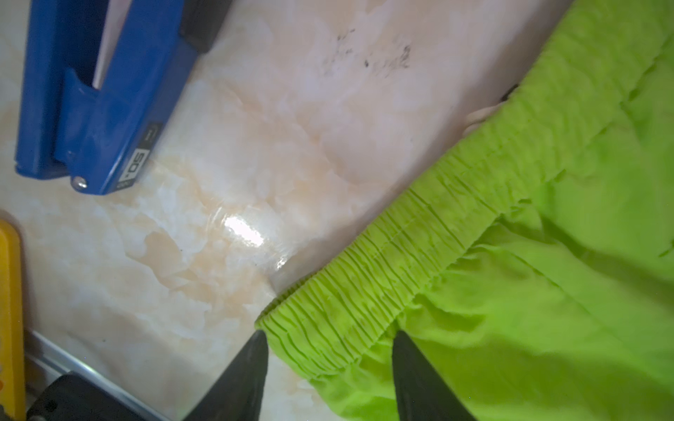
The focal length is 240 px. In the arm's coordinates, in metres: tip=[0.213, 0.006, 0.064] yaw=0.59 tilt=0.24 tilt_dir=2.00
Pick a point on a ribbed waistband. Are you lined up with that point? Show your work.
Ribbed waistband: at (326, 320)
Where the gripper would land: (324, 296)
Offset right in the picture ≈ 0.001 m
Offset up in the picture ≈ -0.011 m
Picture right, in the arm's axes = (cos(yaw), sin(yaw)) = (cos(0.59), sin(0.59)) = (0.831, 0.556)
Picture up, in the arm's axes = (-sin(yaw), cos(yaw)) = (-0.556, 0.831)
Move = offset right · picture right + offset up · picture up = 0.001 · (0.831, 0.556) + (-0.011) · (-0.556, 0.831) = (0.007, -0.009) m
Goal = tip + move = (0.213, 0.006) + (0.007, -0.009) = (0.220, -0.003) m
Length of the move = √(0.007² + (-0.009)²) = 0.011 m
Lined up (within 0.02 m)? 0.011 < 0.02, so yes
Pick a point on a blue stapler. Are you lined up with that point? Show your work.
Blue stapler: at (97, 107)
Where the gripper would land: (324, 296)
Offset right in the picture ≈ -0.103 m
Offset up in the picture ≈ 0.089 m
Picture right, in the arm's axes = (cos(yaw), sin(yaw)) = (cos(0.59), sin(0.59)) = (0.831, 0.556)
Picture up, in the arm's axes = (-sin(yaw), cos(yaw)) = (-0.556, 0.831)
Move = offset right · picture right + offset up · picture up = -0.103 · (0.831, 0.556) + 0.089 · (-0.556, 0.831) = (-0.135, 0.017) m
Goal = tip + move = (0.213, 0.006) + (-0.135, 0.017) = (0.078, 0.023) m
Length of the move = √((-0.135)² + 0.017²) = 0.136 m
Lined up (within 0.02 m)? 0.136 ≥ 0.02, so no
